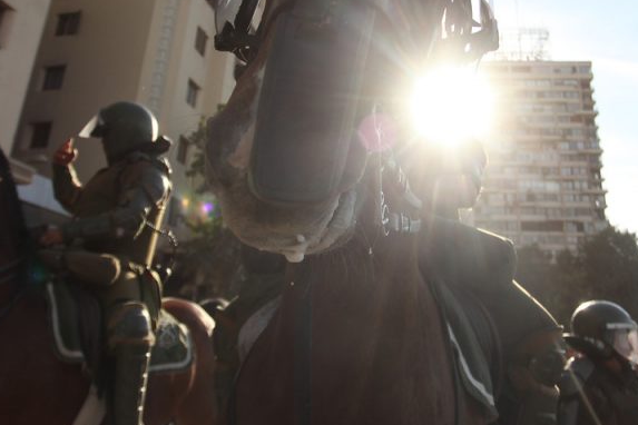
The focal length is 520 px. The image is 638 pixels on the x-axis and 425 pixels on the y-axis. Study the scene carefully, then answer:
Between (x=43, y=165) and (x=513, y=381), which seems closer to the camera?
(x=513, y=381)

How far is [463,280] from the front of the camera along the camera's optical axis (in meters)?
2.21

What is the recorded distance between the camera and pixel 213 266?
63.9ft

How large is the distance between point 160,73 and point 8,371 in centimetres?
2032

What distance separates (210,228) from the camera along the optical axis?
19971 mm

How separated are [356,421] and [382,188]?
63 centimetres

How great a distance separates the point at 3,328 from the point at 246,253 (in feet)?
6.70

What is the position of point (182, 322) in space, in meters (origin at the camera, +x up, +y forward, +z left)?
(-1.06, 5.39, 1.37)

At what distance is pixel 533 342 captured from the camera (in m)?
2.09

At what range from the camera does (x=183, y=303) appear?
18.6 ft

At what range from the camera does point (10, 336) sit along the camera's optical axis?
3348mm

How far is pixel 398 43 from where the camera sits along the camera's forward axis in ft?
4.29

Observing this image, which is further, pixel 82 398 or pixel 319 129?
pixel 82 398

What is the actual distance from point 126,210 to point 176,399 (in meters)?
1.87

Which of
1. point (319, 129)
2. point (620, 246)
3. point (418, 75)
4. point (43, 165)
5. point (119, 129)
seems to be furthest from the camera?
point (620, 246)

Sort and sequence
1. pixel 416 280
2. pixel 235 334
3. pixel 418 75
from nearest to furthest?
pixel 418 75, pixel 416 280, pixel 235 334

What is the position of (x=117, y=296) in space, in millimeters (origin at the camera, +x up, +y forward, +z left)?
(-589, 3913, 1465)

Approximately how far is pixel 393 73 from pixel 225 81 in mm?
25934

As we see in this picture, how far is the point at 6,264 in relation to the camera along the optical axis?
11.3 ft

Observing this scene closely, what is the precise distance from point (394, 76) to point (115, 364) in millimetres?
3244

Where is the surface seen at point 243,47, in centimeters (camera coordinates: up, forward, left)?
(60, 182, 27)

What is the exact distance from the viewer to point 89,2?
23007 millimetres

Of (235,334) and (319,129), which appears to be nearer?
(319,129)
